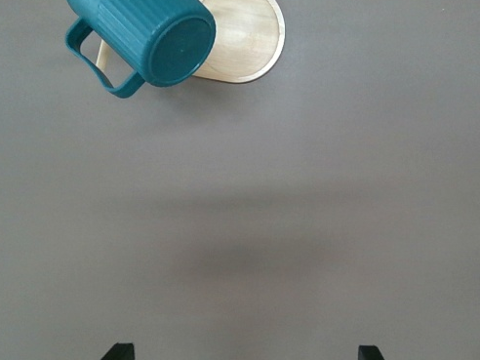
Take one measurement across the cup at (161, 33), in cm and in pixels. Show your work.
Real size ≈ 12.6 cm
Endpoints: (66, 33), (215, 33)
Apparent size = 215 - 66 = 149 px
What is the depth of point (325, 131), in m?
0.573
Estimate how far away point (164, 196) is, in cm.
58.9
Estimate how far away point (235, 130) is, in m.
0.568
